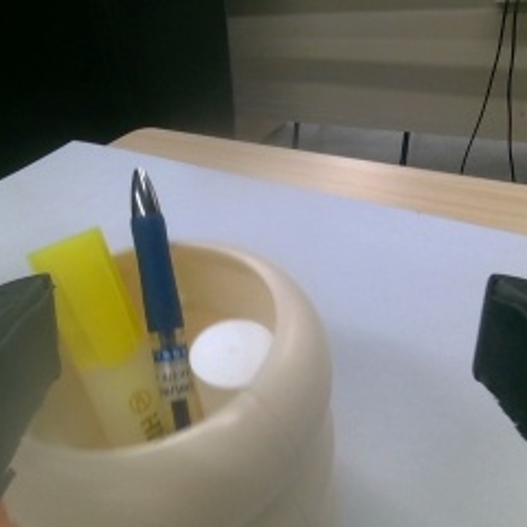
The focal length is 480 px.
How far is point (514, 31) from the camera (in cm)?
111.7
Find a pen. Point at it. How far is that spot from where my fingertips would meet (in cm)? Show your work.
Where the fingertips would meet: pixel (260, 290), depth ≈ 11.2 cm
Pen: pixel (148, 225), depth ≈ 14.1 cm
Forward = object depth - fingertip depth = 14.1 - 11.2 = 2.9 cm
Right of the fingertips ≈ -3.1 cm
Down from the fingertips ≈ -1.8 cm
Distance = sqrt(forward^2 + right^2 + down^2) = sqrt(2.9^2 + (-3.1)^2 + (-1.8)^2) = 4.6 cm
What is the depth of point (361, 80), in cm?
137.1
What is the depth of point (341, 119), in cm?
148.0
